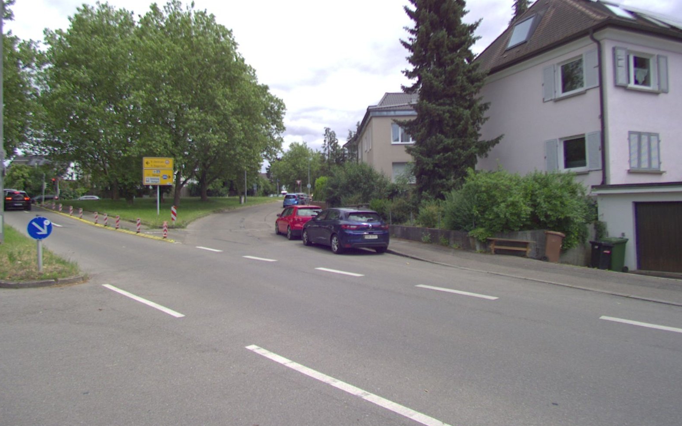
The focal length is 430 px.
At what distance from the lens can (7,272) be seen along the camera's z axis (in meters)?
7.17

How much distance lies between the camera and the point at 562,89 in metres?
17.0

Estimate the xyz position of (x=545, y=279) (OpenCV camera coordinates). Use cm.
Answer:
(430, 137, 956)

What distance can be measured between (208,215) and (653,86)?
3005 centimetres

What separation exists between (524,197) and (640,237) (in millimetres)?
4140

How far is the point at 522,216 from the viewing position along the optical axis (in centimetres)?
1313

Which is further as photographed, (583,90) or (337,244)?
(583,90)

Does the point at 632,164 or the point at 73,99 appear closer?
the point at 632,164

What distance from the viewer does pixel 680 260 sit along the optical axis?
45.0 ft

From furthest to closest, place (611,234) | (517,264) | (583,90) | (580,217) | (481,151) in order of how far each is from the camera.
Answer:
1. (481,151)
2. (583,90)
3. (611,234)
4. (580,217)
5. (517,264)

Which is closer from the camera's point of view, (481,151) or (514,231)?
(514,231)

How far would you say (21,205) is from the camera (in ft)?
111

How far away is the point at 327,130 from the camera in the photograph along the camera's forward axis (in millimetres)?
47733

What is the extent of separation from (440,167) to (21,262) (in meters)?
14.6

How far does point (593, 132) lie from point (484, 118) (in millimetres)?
4218

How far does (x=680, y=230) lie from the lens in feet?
45.0

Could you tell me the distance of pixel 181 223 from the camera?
2505 centimetres

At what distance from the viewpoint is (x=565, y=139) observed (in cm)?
1682

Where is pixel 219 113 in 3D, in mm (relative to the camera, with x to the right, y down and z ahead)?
(-10493, -8309, 36297)

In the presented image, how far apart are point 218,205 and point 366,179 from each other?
30674mm

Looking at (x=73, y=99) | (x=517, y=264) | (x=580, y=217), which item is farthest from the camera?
(x=73, y=99)

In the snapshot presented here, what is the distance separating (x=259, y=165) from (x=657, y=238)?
3588 centimetres

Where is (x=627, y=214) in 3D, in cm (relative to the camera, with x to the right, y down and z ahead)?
(903, 3, 1446)
